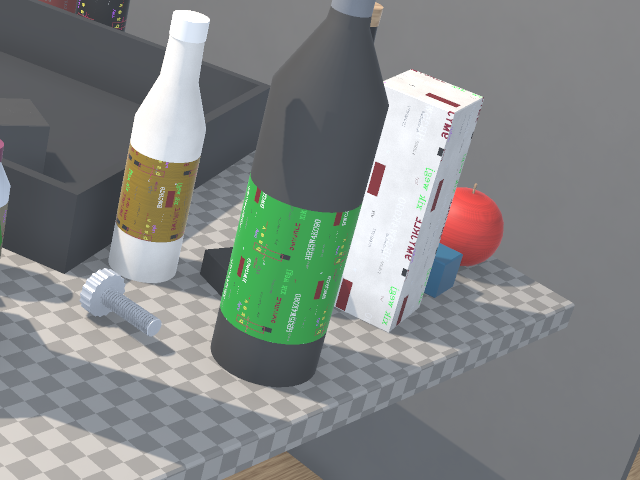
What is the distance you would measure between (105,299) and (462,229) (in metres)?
0.38

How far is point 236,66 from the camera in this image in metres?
1.93

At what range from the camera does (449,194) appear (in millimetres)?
1101

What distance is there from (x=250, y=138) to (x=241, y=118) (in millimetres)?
53

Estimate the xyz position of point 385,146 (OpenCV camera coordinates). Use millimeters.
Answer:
(55, -78, 1057)

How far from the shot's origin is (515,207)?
1.64 metres

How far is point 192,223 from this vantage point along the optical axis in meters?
1.21

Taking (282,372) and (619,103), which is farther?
(619,103)

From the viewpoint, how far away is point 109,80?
1446 millimetres

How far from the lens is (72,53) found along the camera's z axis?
145.2 cm

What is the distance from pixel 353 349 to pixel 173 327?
6.06 inches

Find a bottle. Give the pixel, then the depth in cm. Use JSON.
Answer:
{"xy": [302, 202], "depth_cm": 91.9}

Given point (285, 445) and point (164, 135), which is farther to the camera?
point (164, 135)

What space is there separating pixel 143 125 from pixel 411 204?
0.23 m

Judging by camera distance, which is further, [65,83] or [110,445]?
[65,83]

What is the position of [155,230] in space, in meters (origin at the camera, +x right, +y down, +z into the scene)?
(-0.139, -0.008, 1.066)

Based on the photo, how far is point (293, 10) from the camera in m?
1.83

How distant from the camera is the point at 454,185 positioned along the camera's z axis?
110.4 centimetres

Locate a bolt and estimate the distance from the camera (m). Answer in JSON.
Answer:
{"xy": [111, 299], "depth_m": 1.005}
